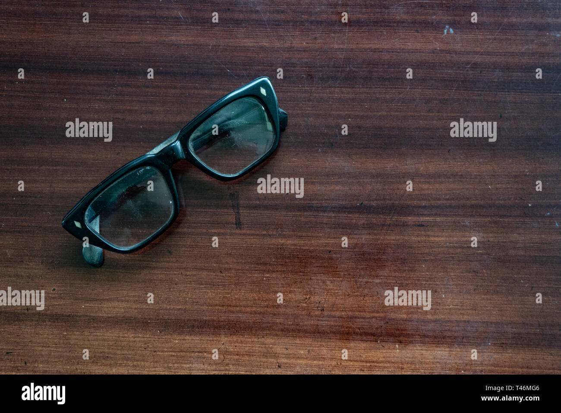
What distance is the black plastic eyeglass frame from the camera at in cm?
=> 21.5 centimeters
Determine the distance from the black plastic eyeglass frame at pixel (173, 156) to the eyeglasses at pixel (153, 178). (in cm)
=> 1.7 centimeters
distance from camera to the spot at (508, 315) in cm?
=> 22.5 centimeters
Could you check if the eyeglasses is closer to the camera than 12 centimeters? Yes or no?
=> no
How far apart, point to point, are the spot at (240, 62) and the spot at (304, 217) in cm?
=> 9.6 centimeters
